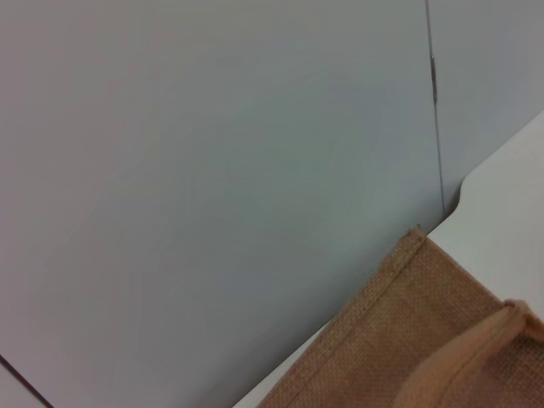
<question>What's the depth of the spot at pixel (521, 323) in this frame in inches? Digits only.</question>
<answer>16.9</answer>
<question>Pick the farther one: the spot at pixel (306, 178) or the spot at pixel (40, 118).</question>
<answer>spot at pixel (306, 178)</answer>
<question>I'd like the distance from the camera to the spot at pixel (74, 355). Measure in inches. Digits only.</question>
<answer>14.2</answer>
